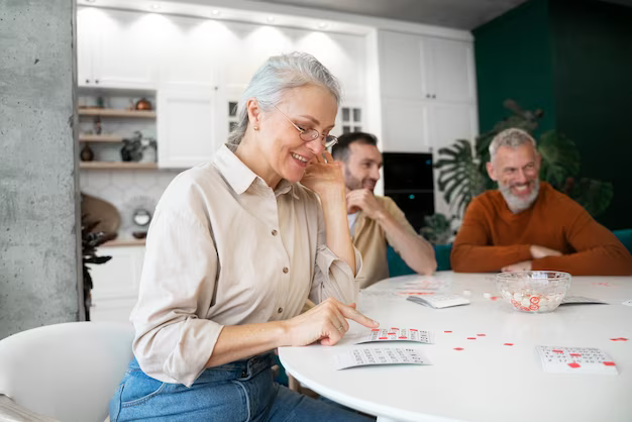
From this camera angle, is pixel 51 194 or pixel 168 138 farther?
pixel 168 138

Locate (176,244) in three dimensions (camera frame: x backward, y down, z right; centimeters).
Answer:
(-100, 7, -28)

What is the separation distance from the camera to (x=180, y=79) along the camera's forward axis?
16.2 feet

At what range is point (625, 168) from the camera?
5426 mm

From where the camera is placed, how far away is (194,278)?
3.27 ft

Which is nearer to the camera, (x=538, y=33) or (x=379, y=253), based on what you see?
(x=379, y=253)

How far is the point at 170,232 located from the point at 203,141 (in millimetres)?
4121

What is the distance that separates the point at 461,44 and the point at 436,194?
6.28 ft

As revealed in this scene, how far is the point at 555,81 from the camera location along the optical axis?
5.15 meters

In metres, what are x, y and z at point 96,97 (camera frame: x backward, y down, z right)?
(-4.98, -1.15, -2.21)

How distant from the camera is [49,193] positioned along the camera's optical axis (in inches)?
63.6

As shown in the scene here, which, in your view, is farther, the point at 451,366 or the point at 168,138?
the point at 168,138

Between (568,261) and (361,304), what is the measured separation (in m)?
0.93

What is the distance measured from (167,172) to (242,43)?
1563 millimetres

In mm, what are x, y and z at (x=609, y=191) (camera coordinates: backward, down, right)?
(-4363, -174, 2590)

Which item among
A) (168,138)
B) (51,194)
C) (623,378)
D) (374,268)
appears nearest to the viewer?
(623,378)

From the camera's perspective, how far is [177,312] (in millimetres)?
974

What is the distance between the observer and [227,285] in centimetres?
108

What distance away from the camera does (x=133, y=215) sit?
503 cm

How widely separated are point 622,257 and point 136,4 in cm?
451

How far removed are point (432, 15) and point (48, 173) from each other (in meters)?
5.09

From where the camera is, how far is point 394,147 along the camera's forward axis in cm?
562

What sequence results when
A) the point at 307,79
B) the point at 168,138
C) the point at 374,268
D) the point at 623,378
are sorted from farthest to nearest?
the point at 168,138, the point at 374,268, the point at 307,79, the point at 623,378
